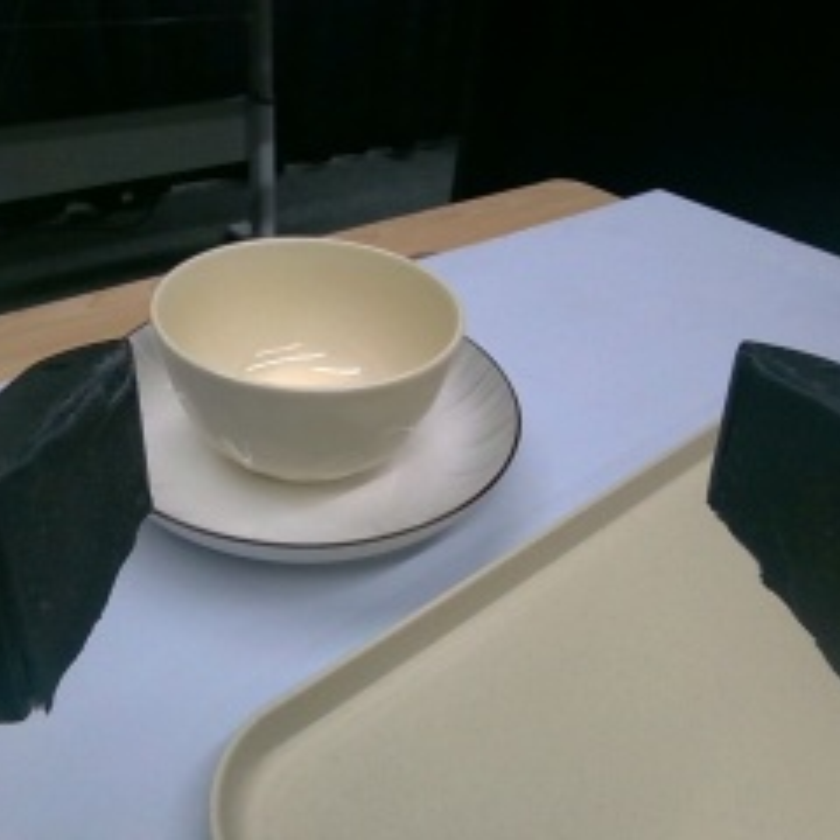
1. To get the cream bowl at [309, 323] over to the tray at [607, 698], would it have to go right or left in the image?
right
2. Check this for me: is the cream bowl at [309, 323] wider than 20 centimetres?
no
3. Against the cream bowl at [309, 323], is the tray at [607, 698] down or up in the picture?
down
